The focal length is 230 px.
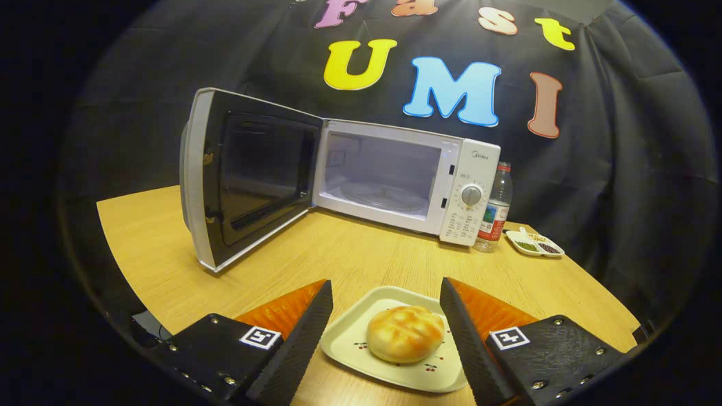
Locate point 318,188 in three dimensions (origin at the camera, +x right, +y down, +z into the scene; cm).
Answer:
(-10.3, -3.9, 53.1)

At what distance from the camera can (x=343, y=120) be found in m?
0.456

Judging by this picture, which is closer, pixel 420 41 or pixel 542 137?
pixel 542 137

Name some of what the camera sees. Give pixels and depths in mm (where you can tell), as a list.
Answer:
- clear plastic bottle (495, 207)
- cream square plate (357, 340): 185 mm
- open white microwave (403, 179)
- golden round bun (405, 333): 154 mm

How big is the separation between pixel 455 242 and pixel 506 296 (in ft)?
0.564

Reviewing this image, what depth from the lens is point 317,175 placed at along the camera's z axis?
20.52 inches

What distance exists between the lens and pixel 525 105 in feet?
1.831

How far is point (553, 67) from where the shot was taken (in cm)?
46.1

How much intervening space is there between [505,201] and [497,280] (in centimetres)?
18.2

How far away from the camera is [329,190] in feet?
1.855

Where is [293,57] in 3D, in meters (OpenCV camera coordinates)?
(-0.355, -0.780, 0.829)

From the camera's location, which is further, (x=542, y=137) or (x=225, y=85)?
(x=225, y=85)

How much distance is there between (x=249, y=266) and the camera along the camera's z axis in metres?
0.296

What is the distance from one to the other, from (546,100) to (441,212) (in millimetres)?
662

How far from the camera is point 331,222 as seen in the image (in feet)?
1.573

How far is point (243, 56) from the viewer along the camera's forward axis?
2.566 feet

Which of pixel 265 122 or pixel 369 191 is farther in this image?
pixel 369 191

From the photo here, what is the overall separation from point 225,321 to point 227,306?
0.593ft
